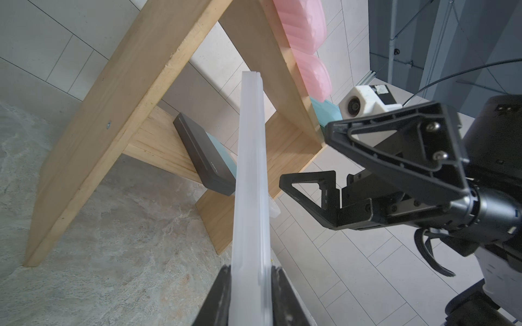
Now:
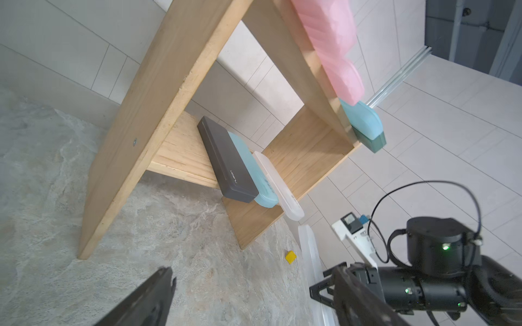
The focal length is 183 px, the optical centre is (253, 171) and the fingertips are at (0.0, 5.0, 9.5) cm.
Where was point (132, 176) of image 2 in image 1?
[105, 159]
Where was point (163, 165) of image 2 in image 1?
[141, 149]
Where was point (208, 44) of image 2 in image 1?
[196, 24]
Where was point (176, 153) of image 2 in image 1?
[153, 141]
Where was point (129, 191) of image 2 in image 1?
[100, 178]
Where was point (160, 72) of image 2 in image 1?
[140, 56]
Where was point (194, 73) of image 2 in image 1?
[182, 51]
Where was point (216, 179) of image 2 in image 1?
[196, 171]
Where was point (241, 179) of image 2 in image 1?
[221, 171]
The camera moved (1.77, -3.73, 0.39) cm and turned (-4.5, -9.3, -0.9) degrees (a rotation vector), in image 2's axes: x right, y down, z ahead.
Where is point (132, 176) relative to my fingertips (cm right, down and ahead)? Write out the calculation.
Same point in image 1: (105, 159)
Lens distortion: small
Corrected for the turn = (105, 159) rotated by (4.5, 9.3, 0.9) degrees = (148, 145)
Parallax in y = 145 − 176 = -31 px
Pixels from centre = 145 − 171 = -26 px
Depth = (focal length × move down − pixels from centre × move ahead) ÷ parallax = (183 × (-3.73) − (-26) × 0.39) ÷ (-31) = (-682.59 − (-10.14)) ÷ (-31) = -672.45 ÷ (-31) = 21.7 cm
Right of the camera = (x − centre x) × depth ÷ focal length = (132 − 253) × 21.7 ÷ 183 = -14.3 cm
Down from the camera = (y − centre y) × depth ÷ focal length = (176 − 171) × 21.7 ÷ 183 = 0.6 cm
From the fingertips = (right, down, depth) − fingertips = (-14.3, 0.6, 21.7) − (0.0, 5.0, 9.5) = (-14.3, -4.4, 12.2) cm
Between the fingers? no
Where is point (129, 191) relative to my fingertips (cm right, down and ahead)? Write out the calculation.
Same point in image 1: (100, 178)
Lens distortion: small
Corrected for the turn = (100, 178) rotated by (4.5, 9.3, 0.9) degrees = (145, 162)
Parallax in y = 162 − 191 = -29 px
Pixels from centre = 162 − 171 = -9 px
Depth = (focal length × move down − pixels from centre × move ahead) ÷ parallax = (183 × (-3.73) − (-9) × 0.39) ÷ (-29) = (-682.59 − (-3.51)) ÷ (-29) = -679.08 ÷ (-29) = 23.4 cm
Right of the camera ≈ -15.8 cm
Down from the camera ≈ 2.4 cm
From the fingertips = (right, down, depth) − fingertips = (-15.8, 2.4, 23.4) − (0.0, 5.0, 9.5) = (-15.8, -2.6, 13.9) cm
Between the fingers? no
